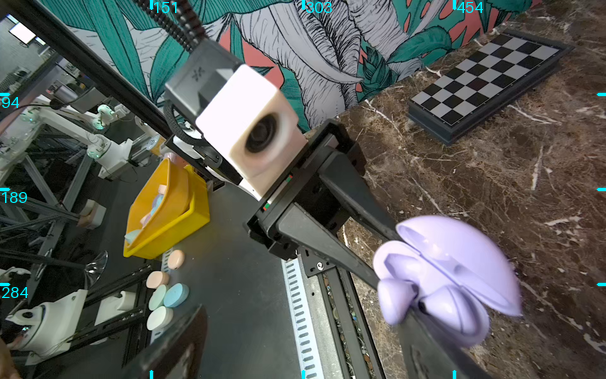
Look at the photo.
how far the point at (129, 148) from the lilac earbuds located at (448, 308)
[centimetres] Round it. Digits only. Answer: 130
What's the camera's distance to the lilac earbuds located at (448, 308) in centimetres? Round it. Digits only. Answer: 8
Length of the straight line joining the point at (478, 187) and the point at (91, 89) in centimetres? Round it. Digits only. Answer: 92
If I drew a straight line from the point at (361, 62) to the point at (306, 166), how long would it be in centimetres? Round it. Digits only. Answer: 53
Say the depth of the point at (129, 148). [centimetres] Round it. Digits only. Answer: 101
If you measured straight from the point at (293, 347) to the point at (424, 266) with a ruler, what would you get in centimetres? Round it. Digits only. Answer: 37
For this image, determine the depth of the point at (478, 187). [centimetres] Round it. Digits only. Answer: 38
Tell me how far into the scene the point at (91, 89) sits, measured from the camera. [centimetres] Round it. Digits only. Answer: 55
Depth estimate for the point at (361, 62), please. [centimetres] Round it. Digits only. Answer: 55
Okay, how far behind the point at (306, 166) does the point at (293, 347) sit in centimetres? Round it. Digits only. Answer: 23
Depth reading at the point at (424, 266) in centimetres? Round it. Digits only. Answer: 9
